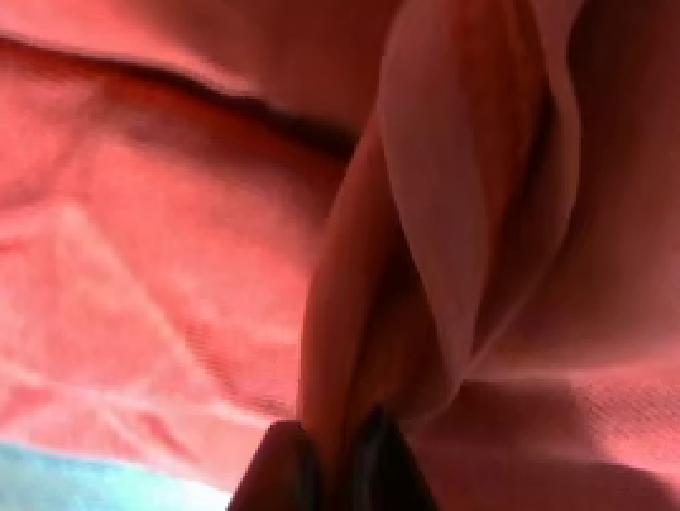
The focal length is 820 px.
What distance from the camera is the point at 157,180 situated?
0.11 meters

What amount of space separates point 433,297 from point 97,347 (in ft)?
0.19

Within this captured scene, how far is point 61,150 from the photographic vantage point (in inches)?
4.51

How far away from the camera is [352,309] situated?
0.10m

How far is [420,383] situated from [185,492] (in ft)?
0.24

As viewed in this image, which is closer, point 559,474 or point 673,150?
point 673,150

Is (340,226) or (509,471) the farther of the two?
(509,471)

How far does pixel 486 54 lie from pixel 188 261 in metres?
0.05

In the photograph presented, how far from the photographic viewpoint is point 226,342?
12.9 cm

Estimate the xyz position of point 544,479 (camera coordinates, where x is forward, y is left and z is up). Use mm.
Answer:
(130, -32, -34)

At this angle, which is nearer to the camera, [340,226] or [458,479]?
[340,226]

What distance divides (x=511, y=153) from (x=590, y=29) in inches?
0.70

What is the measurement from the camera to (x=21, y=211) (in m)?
0.12

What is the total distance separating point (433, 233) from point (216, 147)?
3.3 centimetres

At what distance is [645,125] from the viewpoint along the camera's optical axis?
10.4 cm

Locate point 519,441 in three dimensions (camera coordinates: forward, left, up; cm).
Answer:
(12.5, -2.7, -2.8)

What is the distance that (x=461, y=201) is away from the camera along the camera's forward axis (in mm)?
104

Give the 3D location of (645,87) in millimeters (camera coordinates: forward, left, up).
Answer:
(102, -38, 21)

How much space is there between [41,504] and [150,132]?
0.09 m

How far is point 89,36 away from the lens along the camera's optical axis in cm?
10.4

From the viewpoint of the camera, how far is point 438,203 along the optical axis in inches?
4.05
